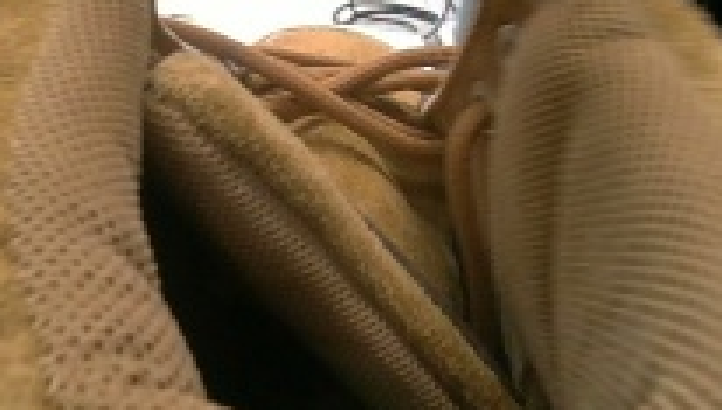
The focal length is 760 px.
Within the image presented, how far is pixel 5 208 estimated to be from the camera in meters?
0.064

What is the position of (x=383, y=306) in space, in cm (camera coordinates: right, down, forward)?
(0.2, 1.2, 9.4)

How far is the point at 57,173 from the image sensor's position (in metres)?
0.068

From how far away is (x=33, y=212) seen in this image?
0.212 feet

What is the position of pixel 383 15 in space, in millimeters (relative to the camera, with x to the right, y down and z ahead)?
(54, -490, 1981)

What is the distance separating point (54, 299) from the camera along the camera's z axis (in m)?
0.060

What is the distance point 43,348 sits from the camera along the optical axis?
0.190 feet

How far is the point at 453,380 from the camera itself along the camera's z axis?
9.5cm

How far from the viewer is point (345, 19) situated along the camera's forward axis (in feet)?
6.362

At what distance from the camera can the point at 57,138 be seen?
7.0 centimetres

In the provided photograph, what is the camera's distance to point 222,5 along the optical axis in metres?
1.944
